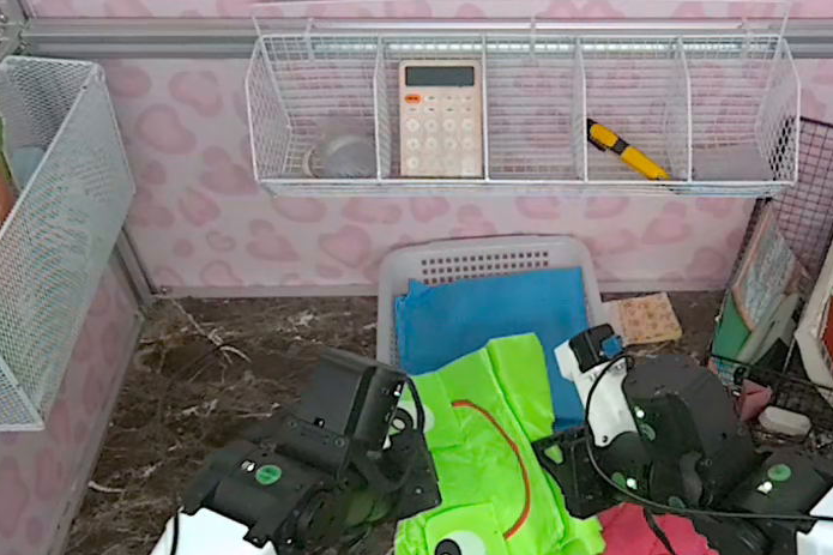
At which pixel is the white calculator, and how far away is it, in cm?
(440, 127), 95.9 cm
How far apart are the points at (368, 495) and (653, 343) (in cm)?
62.6
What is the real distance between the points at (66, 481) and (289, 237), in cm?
41.2
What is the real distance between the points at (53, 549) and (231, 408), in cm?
25.4
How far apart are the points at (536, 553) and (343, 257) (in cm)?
58.5
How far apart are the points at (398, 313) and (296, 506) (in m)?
0.563
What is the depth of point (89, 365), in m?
1.159
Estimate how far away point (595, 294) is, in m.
1.086
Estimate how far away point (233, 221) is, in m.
1.194
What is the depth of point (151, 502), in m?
1.029
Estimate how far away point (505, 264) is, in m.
1.157
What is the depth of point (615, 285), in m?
1.278
